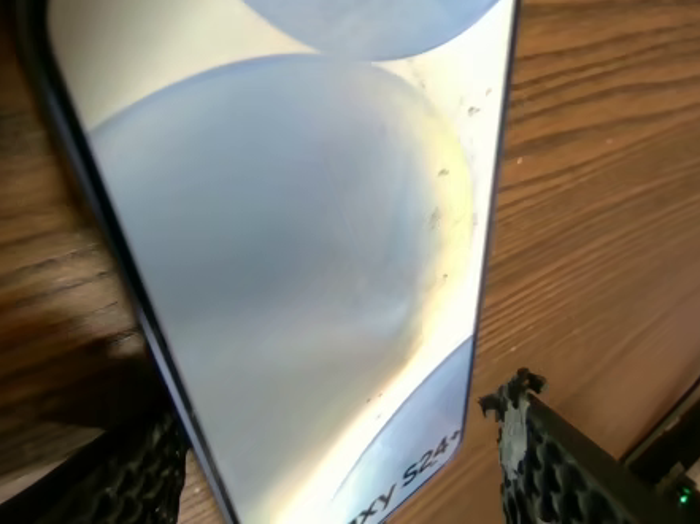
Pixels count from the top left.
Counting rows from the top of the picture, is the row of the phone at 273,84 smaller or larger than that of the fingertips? Smaller
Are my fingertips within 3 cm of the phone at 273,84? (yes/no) No
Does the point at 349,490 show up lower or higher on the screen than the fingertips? Lower
